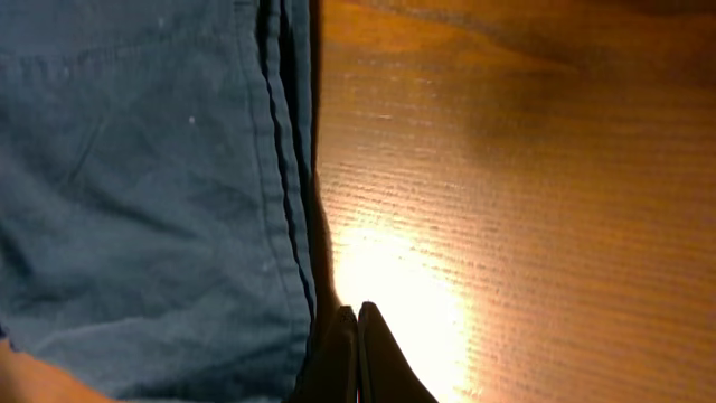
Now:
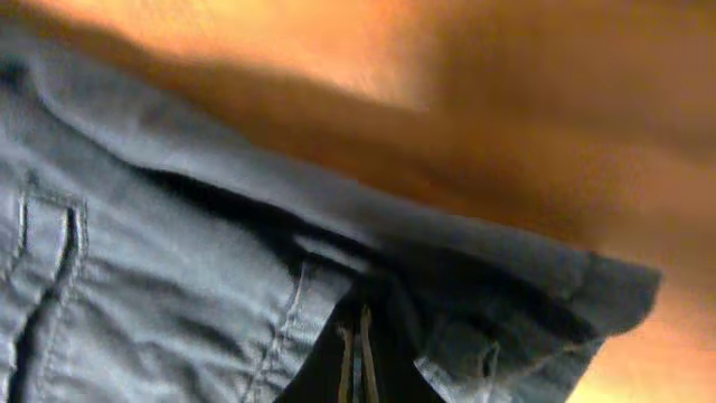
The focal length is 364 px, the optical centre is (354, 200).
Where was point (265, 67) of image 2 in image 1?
out of view
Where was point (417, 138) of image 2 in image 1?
[487, 15]
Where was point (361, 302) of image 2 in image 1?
moved
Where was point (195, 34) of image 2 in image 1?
out of view
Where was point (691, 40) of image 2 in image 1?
out of view
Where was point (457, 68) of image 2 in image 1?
out of view
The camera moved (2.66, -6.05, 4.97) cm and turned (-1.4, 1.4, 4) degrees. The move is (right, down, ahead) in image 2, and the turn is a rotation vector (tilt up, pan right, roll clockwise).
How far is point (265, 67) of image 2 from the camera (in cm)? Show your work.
Same point in image 1: out of view, so can't triangulate
Depth by eye ≈ 8.8 cm
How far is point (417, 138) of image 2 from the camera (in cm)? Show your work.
Same point in image 1: (487, 15)
Lens distortion: small
With the camera's turn undone = (487, 15) rotated by (1.4, -1.4, -4) degrees = (465, -3)
Parallax in y = -3 - 138 = -141 px
Pixels from centre = -3 - 200 = -203 px
Depth = (focal length * move down - pixels from centre * move ahead) / parallax = (364 * (-6.05) - (-203) * 4.97) / (-141) = (-2202.2 - (-1008.91)) / (-141) = -1193.29 / (-141) = 8.5 cm
